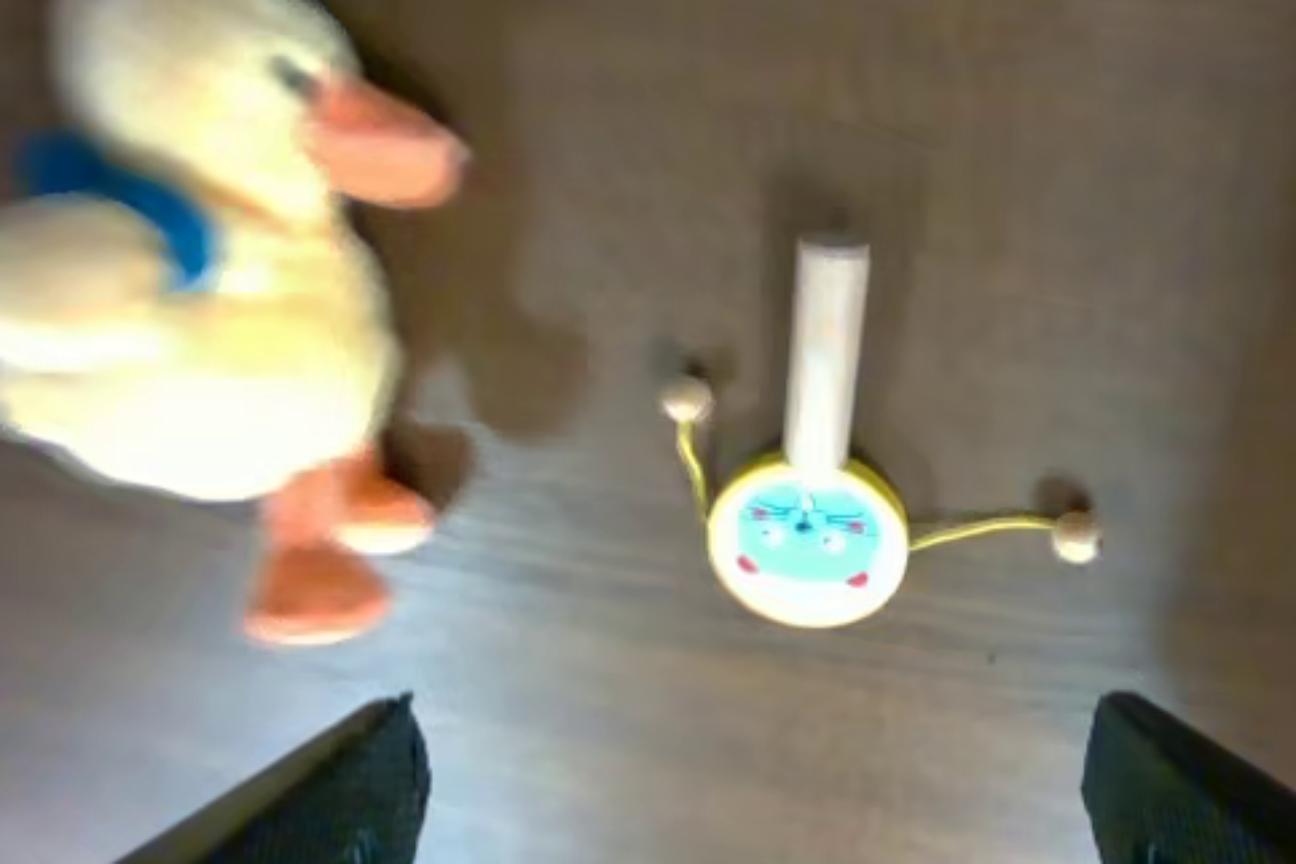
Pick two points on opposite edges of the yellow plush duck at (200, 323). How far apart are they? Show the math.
True span ≈ 9.7 cm
Edge pixels: (85, 468), (384, 95)
Span in pixels = √((384 − 85)² + (468 − 95)²) = 478 px
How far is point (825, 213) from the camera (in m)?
0.20
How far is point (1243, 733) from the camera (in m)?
0.23
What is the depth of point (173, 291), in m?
0.16
